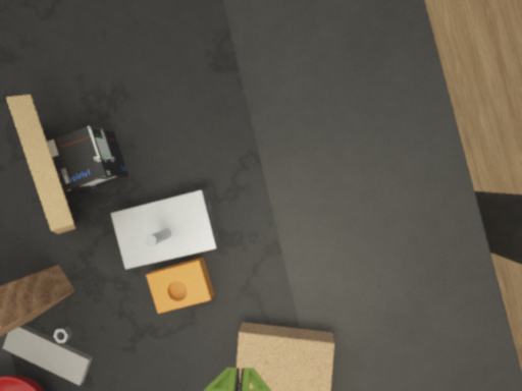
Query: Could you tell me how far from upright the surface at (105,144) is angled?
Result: About 0°
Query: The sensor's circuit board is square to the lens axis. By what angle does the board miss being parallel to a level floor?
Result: About 7°
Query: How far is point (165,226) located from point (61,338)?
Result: About 0.200 m
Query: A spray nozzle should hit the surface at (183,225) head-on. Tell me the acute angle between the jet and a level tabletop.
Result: About 90°
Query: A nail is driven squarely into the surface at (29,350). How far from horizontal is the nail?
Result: About 90°
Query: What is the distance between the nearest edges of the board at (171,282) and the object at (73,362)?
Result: About 0.112 m
